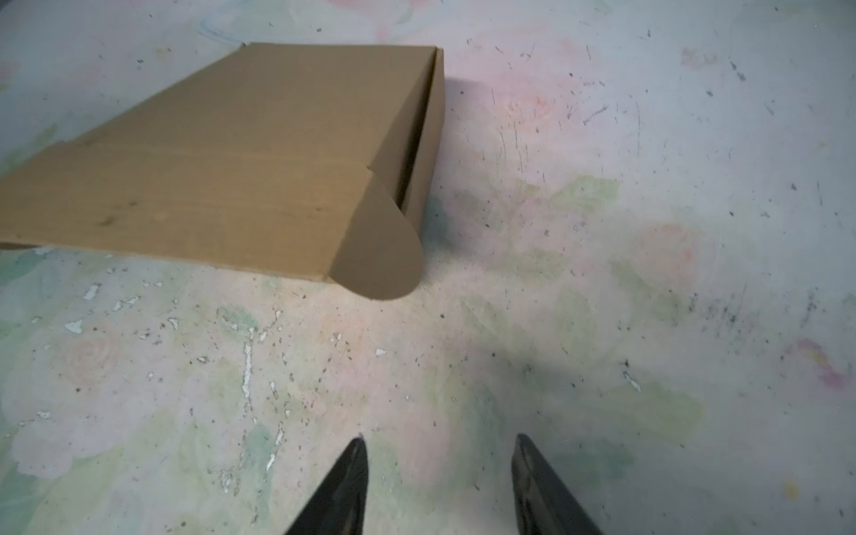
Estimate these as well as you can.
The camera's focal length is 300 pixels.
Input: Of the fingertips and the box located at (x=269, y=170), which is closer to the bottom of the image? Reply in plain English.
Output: The fingertips are closer to the bottom edge than the box located at (x=269, y=170).
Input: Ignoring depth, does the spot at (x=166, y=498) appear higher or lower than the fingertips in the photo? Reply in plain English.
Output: In the photo, the spot at (x=166, y=498) appears lower than the fingertips.
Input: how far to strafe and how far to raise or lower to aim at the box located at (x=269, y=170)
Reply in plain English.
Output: Needs 6.2 centimetres left and 7.1 centimetres up to point at the box.
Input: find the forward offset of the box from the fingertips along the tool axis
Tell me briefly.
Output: Estimated 5.9 centimetres.
